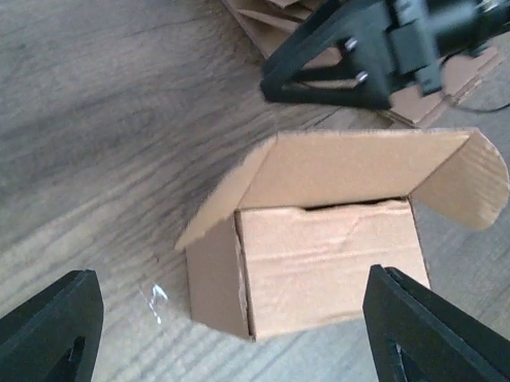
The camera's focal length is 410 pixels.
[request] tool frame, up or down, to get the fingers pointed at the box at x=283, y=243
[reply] down
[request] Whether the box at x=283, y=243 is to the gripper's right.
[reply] yes
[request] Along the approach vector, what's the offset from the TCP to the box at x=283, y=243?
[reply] 3.5 inches
